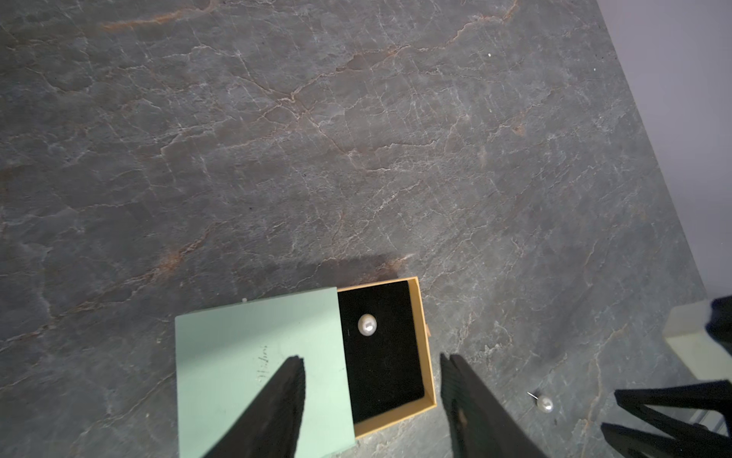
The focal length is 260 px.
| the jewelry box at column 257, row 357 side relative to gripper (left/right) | left |
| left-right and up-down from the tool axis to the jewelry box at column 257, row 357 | left 6 centimeters, down 4 centimeters |
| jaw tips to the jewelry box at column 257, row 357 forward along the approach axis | 4 centimeters |
